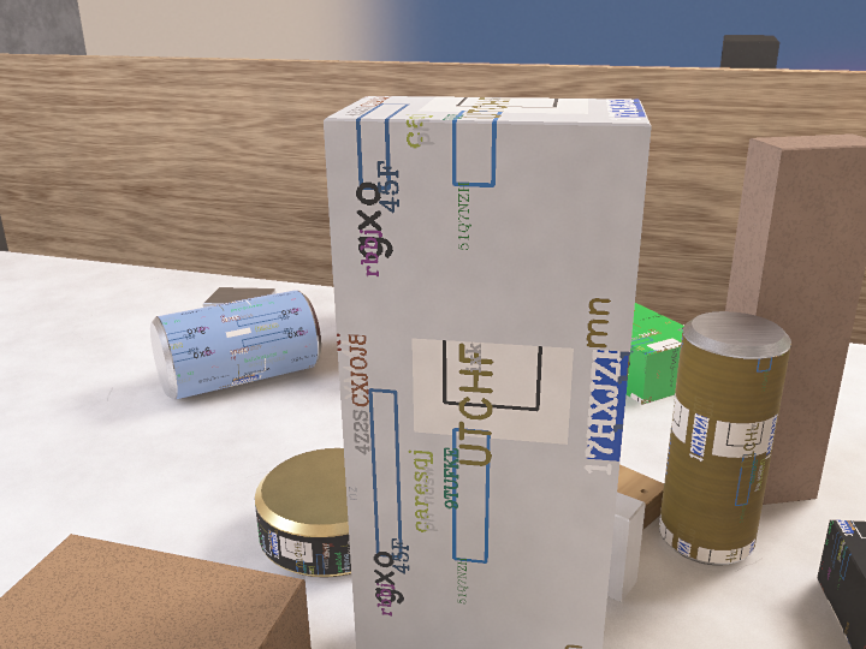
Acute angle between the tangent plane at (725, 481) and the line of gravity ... 0°
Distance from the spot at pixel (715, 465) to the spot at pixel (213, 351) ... 369 millimetres
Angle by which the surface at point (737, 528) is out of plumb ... 0°
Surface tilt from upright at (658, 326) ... 90°
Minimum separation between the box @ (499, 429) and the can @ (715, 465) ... 83 millimetres
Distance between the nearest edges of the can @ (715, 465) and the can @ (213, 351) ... 300 millimetres
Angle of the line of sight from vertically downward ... 67°
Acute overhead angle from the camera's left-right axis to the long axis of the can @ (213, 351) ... 29°
